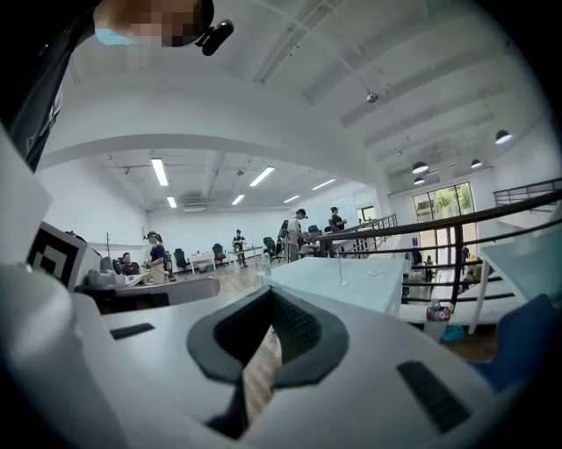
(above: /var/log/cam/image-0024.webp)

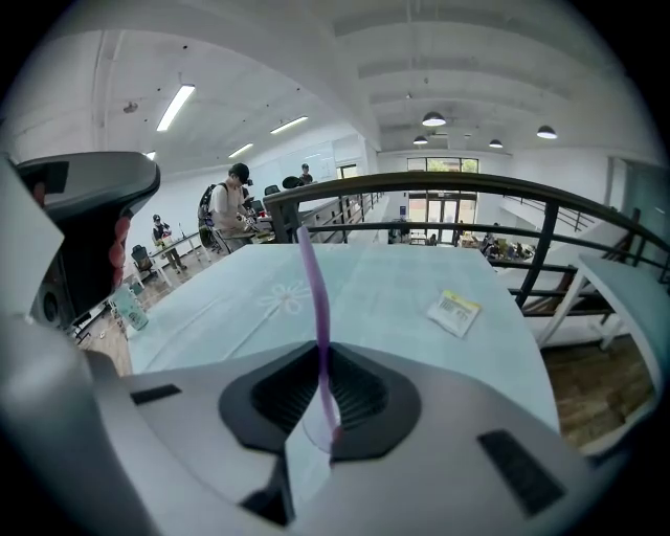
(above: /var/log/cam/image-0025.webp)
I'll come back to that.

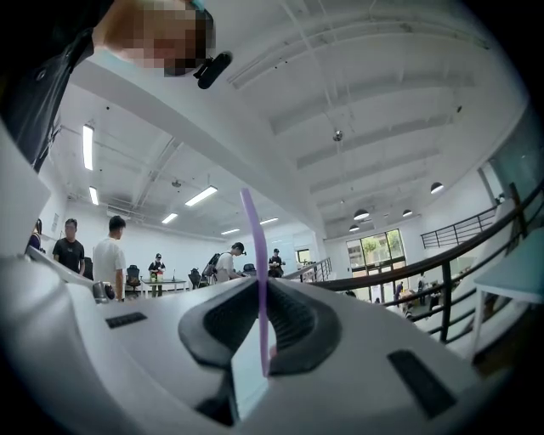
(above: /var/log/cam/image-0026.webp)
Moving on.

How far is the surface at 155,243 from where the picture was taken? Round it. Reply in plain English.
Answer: I'd say 4.2 m.
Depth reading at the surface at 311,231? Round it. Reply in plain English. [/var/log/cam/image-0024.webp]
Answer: Roughly 4.1 m.
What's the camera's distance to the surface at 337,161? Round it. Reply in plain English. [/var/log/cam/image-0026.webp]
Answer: Approximately 3.3 m.
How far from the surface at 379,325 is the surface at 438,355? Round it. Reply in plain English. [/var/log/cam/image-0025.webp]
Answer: They're about 0.1 m apart.
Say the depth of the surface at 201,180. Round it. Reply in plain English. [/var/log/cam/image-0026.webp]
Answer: 3.4 m from the camera.
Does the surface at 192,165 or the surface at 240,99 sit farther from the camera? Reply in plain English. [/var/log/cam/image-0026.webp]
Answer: The more distant is the surface at 192,165.
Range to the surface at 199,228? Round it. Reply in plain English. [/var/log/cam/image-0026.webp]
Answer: It's about 5.8 m away.
